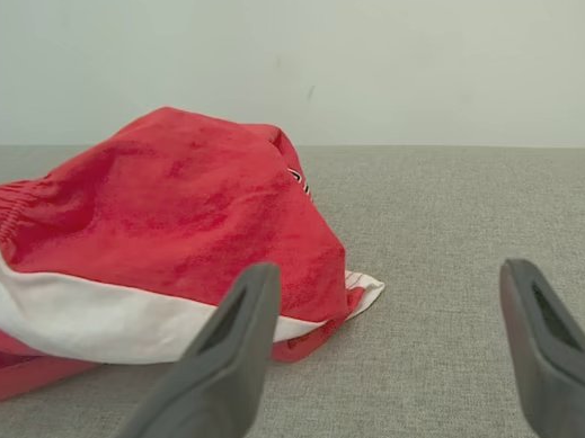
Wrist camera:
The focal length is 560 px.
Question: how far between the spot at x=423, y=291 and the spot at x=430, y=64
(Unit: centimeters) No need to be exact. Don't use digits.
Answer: Forty-one centimetres.

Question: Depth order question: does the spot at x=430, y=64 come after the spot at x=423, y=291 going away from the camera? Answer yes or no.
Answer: Yes.

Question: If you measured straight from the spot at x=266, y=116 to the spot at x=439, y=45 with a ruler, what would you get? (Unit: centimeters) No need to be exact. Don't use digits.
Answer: Twenty-two centimetres.

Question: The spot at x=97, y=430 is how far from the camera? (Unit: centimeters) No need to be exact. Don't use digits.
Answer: Twenty-four centimetres.

